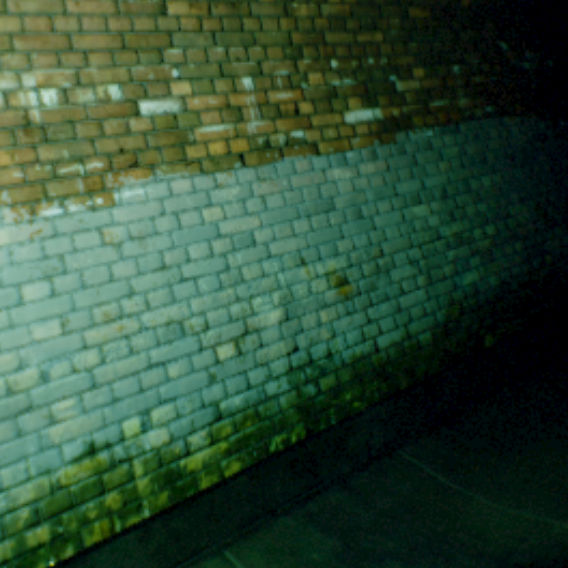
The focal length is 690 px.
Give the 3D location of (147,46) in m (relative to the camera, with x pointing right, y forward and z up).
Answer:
(-0.76, 3.65, 1.33)

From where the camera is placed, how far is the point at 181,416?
351 centimetres

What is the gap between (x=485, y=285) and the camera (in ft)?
17.3

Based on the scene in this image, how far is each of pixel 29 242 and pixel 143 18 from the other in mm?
1429

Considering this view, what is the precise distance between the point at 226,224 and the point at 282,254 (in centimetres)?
42

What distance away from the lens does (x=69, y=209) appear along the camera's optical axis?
129 inches

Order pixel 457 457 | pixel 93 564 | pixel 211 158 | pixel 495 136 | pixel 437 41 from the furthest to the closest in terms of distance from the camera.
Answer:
pixel 495 136
pixel 437 41
pixel 457 457
pixel 211 158
pixel 93 564

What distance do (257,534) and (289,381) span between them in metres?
0.86

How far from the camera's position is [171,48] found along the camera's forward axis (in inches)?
148

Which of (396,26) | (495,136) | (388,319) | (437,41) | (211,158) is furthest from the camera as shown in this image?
(495,136)

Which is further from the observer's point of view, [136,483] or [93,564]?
[136,483]

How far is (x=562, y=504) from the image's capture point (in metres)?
3.64

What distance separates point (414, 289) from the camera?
4.78 metres

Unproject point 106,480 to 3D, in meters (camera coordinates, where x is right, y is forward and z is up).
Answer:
(-0.83, 3.21, -0.89)

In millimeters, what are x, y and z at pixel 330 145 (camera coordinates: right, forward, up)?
(288, 4496, 929)

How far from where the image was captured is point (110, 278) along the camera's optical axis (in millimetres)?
3369

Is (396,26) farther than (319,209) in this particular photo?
Yes

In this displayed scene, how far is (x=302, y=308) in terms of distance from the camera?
13.5ft

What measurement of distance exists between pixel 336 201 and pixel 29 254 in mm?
2064

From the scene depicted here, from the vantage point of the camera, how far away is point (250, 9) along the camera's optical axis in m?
4.12

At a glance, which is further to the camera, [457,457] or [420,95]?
[420,95]

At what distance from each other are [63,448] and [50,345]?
0.46 m

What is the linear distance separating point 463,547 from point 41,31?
318 cm
